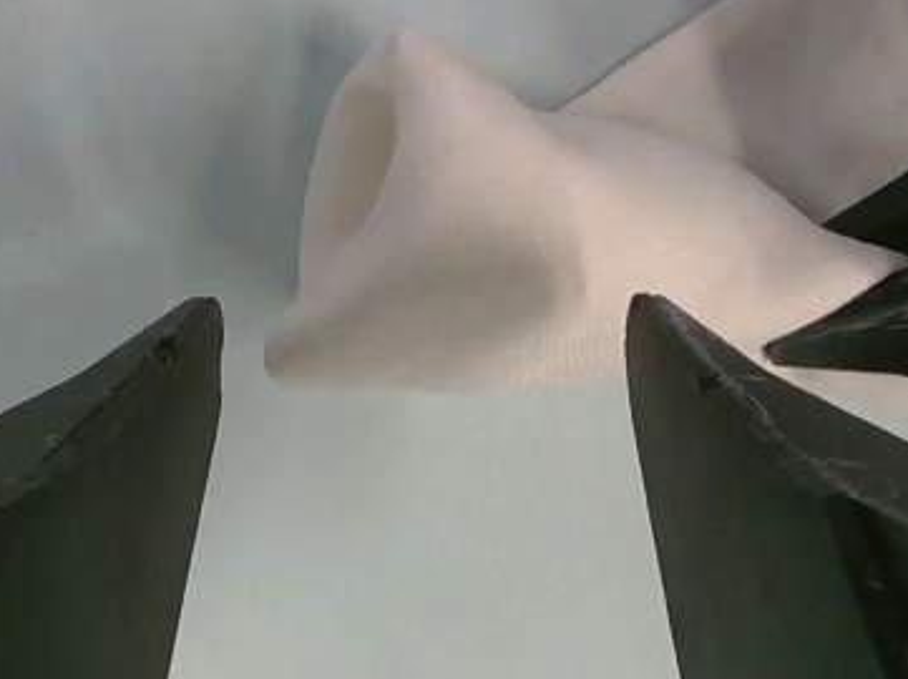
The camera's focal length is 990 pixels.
Query: Lateral shift needed to align the end effector with the cloth @ column 484, row 235 in m? Use signs: + is left.
Result: -0.011
Query: If the hand keeps moving straight where it points, how far until the fingertips are level with the cloth @ column 484, row 235 in m?
Result: 0.022
